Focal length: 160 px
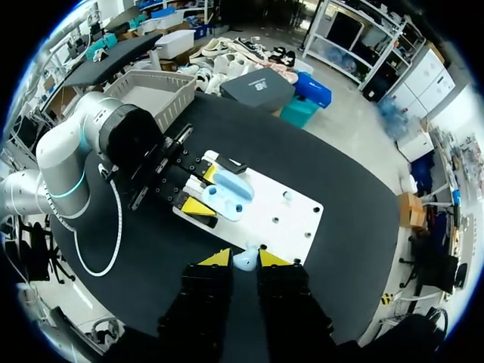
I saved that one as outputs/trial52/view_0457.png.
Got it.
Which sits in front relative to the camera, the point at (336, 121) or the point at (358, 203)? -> The point at (358, 203).
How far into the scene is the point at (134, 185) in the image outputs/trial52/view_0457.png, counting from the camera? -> 6.4 inches.
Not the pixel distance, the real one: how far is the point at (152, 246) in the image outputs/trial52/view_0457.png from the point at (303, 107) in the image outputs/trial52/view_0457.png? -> 48.7 inches.
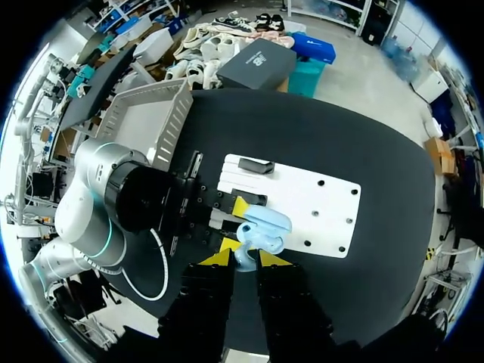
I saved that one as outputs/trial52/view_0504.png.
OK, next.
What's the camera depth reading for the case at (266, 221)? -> 5.6 inches.
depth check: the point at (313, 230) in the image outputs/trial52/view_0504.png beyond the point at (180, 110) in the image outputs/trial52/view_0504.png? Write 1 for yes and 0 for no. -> 0
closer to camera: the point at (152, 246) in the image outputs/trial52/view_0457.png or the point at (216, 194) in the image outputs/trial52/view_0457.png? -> The point at (216, 194) in the image outputs/trial52/view_0457.png.
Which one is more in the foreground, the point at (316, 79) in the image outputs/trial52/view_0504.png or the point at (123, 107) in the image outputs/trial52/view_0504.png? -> The point at (123, 107) in the image outputs/trial52/view_0504.png.
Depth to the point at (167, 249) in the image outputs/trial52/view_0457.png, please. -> 11.3 inches.
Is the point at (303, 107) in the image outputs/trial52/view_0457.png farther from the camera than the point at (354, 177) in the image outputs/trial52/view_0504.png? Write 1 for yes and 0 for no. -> 1
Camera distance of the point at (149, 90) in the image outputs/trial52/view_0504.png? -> 13.2 inches.
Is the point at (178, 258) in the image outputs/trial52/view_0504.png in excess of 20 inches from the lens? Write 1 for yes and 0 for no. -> 0
